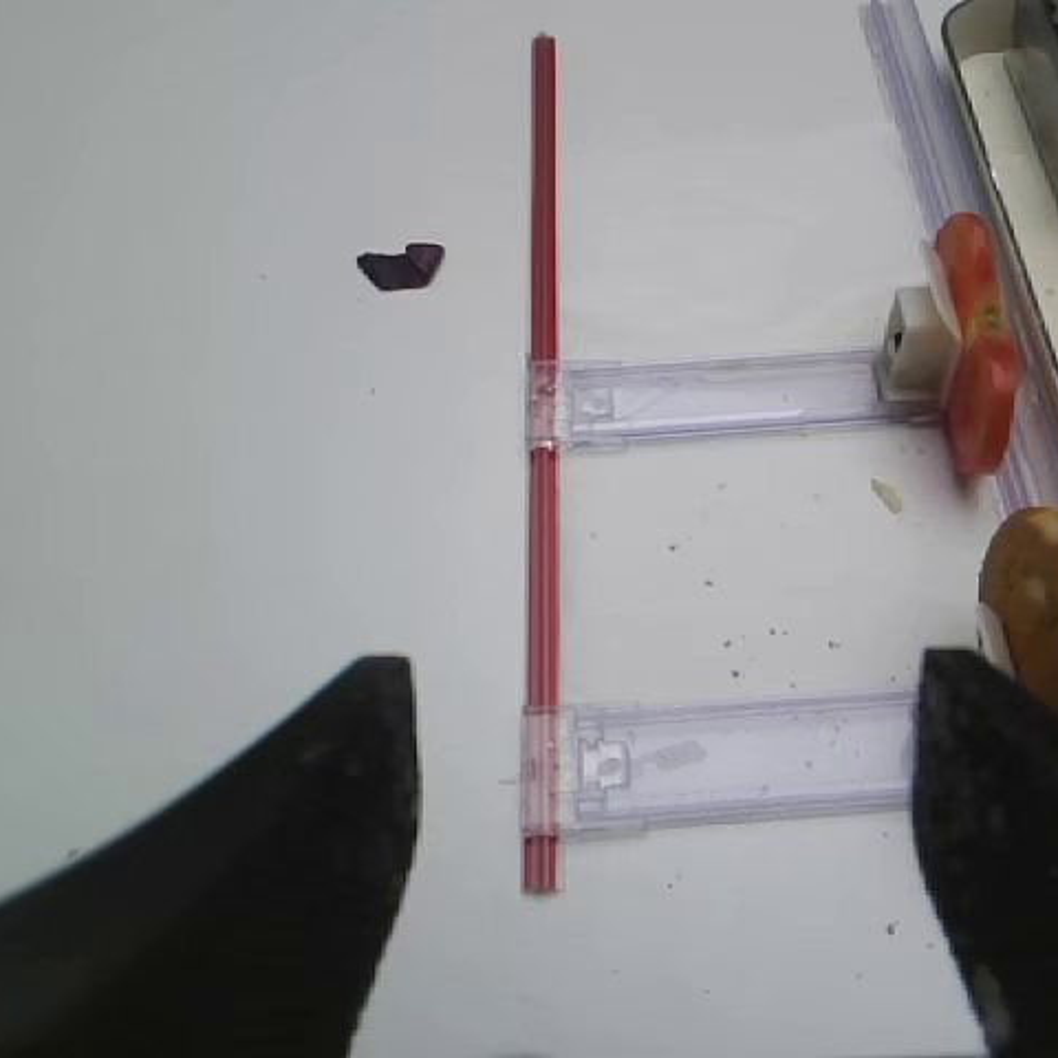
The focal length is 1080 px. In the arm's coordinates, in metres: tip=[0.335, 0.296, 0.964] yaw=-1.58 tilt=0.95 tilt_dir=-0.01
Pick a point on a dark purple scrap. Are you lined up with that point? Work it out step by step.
Dark purple scrap: pixel (408, 270)
Going straight down, the gripper lands at: (658, 997)
Error right in the image: about -0.101 m
Error up in the image: about 0.276 m
Image right, in the arm's axes = (cos(yaw), sin(yaw)) = (cos(-1.58), sin(-1.58)) = (-0.009, -1.000)
Image up, in the arm's axes = (-sin(yaw), cos(yaw)) = (1.000, -0.009)
Move = error right * image right + error up * image up = -0.101 * (-0.009, -1.000) + 0.276 * (1.000, -0.009) = (0.277, 0.099) m
Goal = tip + move = (0.335, 0.296) + (0.277, 0.099) = (0.612, 0.395) m
Distance to move = sqrt(0.277^2 + 0.099^2) = 0.294 m
Lined up (within 0.02 m)? 0.294 >= 0.02, so no
